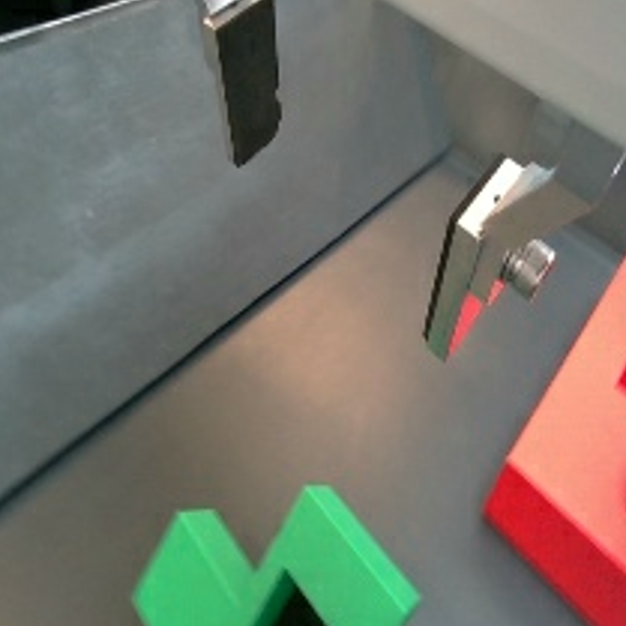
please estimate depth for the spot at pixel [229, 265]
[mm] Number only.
393
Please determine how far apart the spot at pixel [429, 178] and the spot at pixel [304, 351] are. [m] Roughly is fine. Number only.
0.25
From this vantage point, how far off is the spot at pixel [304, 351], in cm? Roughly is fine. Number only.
39
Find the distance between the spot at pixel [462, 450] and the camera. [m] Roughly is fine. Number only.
0.35
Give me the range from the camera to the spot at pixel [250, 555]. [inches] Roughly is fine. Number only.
12
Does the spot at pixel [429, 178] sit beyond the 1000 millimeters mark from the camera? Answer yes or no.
no
